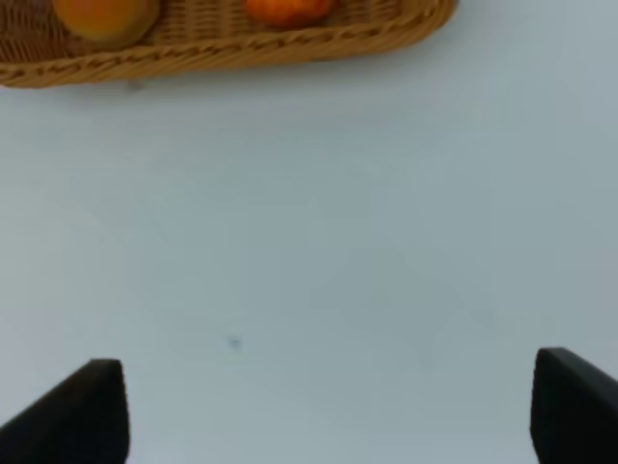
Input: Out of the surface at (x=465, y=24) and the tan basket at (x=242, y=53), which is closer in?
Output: the tan basket at (x=242, y=53)
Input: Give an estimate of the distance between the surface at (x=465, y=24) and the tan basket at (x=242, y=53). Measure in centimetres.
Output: 15.7 cm
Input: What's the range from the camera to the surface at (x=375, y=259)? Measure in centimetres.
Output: 37.5 cm
